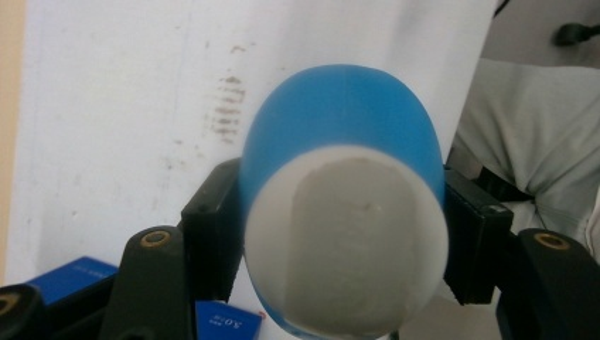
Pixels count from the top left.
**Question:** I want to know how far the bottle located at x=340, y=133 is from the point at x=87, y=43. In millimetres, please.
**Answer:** 404 mm

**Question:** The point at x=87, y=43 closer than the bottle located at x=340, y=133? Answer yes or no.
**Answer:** No

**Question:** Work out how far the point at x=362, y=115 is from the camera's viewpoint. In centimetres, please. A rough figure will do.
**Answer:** 7 cm

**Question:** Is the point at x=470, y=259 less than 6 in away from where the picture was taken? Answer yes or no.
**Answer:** Yes

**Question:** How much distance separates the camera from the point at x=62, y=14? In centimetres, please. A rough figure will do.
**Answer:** 35 cm

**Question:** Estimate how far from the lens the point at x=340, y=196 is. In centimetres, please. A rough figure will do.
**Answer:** 6 cm

